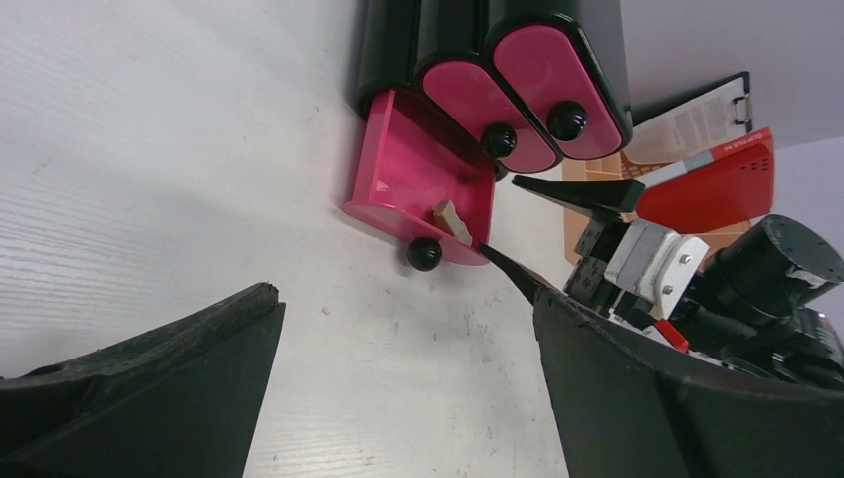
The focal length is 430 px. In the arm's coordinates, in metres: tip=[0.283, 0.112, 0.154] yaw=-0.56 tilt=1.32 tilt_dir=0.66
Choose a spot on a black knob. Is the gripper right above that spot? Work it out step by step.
Black knob: at (566, 117)
Going straight down, the gripper lands at: (194, 314)
Error right in the image ≈ 0.178 m
Error up in the image ≈ 0.153 m
Image right, in the arm's axes = (cos(yaw), sin(yaw)) = (cos(-0.56), sin(-0.56)) = (0.847, -0.531)
Image up, in the arm's axes = (-sin(yaw), cos(yaw)) = (0.531, 0.847)
Move = error right × image right + error up × image up = 0.178 × (0.847, -0.531) + 0.153 × (0.531, 0.847) = (0.232, 0.035) m
Goal = tip + move = (0.283, 0.112) + (0.232, 0.035) = (0.515, 0.147) m
Length of the move = √(0.232² + 0.035²) = 0.235 m
Lined up (within 0.02 m)? 0.235 ≥ 0.02, so no
